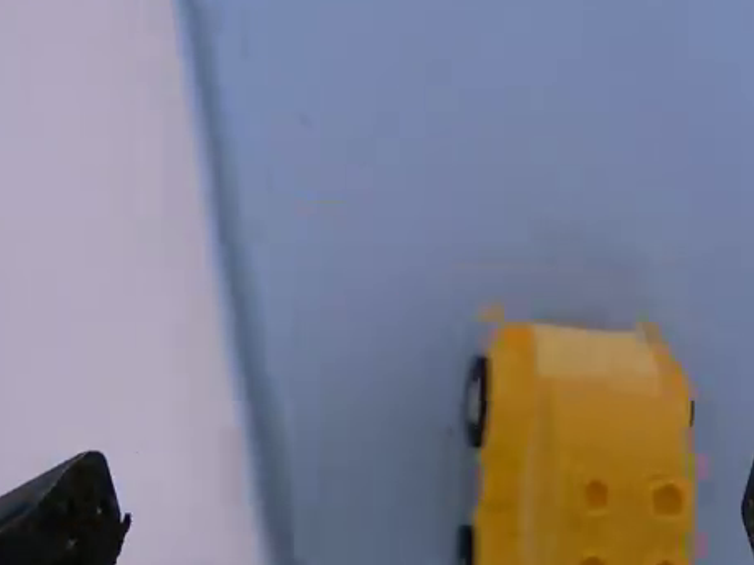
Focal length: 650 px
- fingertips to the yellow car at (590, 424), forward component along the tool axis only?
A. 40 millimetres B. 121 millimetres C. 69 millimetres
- A. 40 millimetres
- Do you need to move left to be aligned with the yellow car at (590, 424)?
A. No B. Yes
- A. No
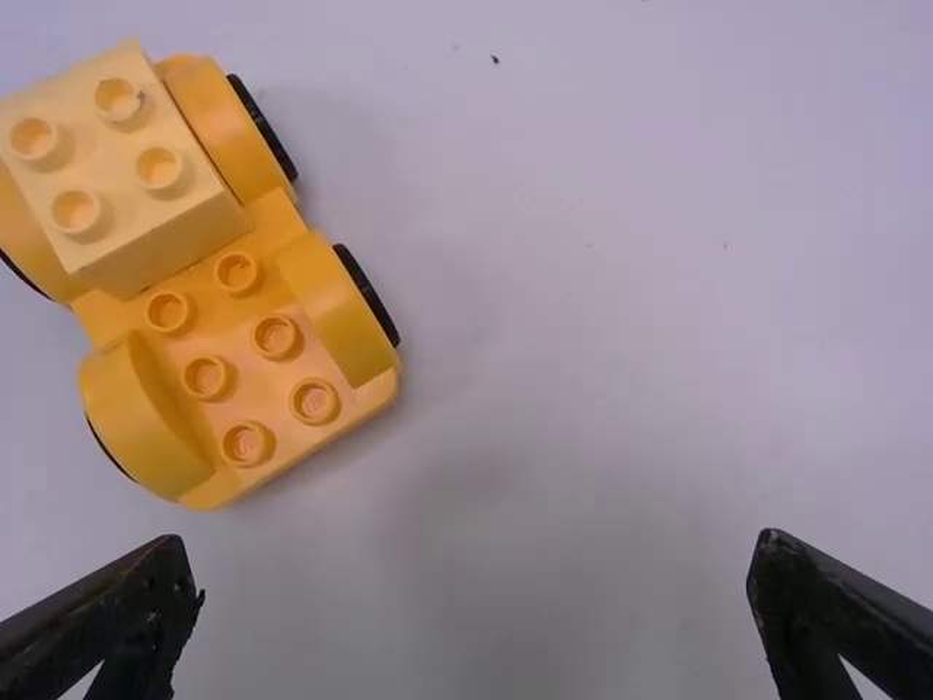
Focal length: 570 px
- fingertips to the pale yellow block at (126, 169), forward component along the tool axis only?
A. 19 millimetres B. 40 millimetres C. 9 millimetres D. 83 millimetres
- B. 40 millimetres
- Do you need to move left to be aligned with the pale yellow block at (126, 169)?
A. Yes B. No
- A. Yes
